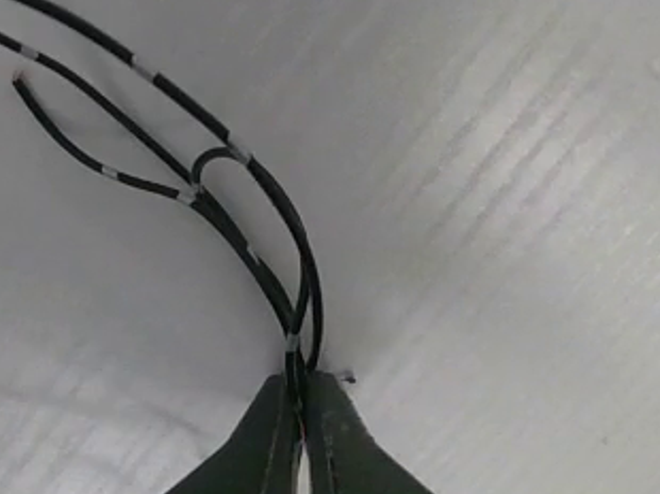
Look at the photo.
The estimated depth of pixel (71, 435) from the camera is 14.9 cm.
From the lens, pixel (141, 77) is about 12.5 cm away.
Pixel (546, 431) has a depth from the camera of 15.8 cm.
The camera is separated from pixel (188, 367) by 14.6 cm.
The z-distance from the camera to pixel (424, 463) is 15.9 cm.
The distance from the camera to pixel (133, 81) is 12.5 cm.
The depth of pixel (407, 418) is 15.4 cm.
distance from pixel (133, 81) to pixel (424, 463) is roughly 8.8 cm
